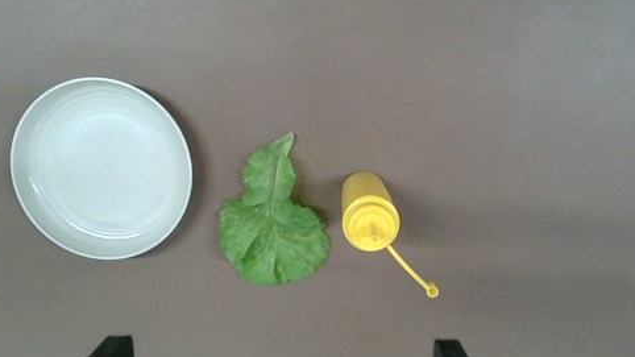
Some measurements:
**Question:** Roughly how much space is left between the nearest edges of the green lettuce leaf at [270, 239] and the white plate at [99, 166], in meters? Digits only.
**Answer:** 0.035

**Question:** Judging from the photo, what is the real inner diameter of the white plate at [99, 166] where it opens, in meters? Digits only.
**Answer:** 0.186

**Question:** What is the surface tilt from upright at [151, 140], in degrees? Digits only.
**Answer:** 84

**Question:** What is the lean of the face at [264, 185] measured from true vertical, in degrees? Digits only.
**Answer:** 76

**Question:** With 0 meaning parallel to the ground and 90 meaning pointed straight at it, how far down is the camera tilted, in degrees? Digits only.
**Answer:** 79

